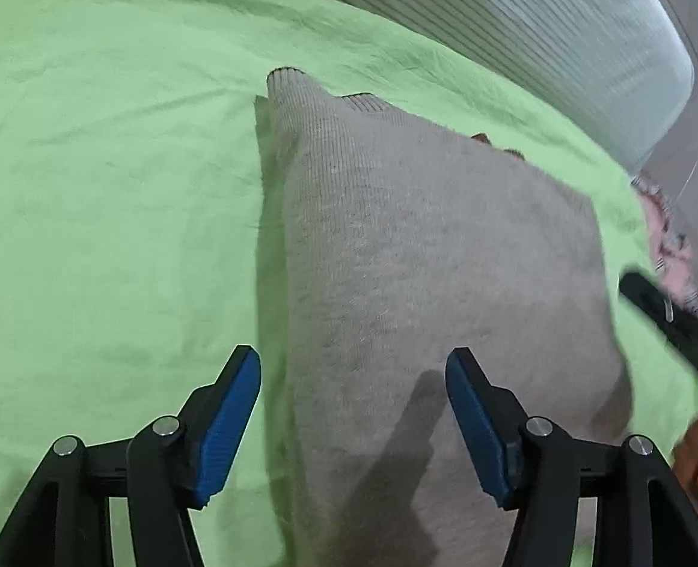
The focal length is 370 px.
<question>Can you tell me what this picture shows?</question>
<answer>An open black and blue gripper is poised over a folded grayish-beige knit garment lying on a light green sheet, with a pale striped object in the upper right corner.</answer>
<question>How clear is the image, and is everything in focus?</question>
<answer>Fairly clear, with slight blur at the right edge.</answer>
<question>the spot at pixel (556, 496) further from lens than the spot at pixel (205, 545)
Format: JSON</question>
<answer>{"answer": false}</answer>
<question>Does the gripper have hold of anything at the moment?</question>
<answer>No, its jaws are open and nothing is held between them.</answer>
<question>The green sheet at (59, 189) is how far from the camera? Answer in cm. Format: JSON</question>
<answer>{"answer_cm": 14.7}</answer>
